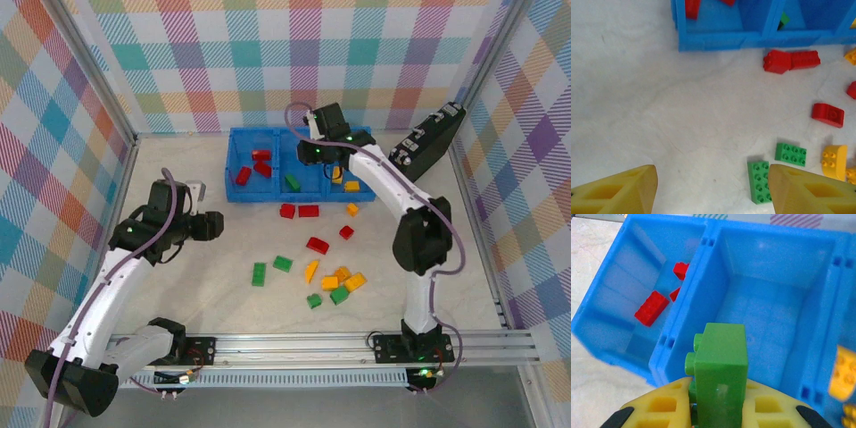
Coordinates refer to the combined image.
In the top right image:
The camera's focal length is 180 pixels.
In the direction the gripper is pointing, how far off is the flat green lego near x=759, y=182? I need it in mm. 132
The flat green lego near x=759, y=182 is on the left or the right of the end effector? right
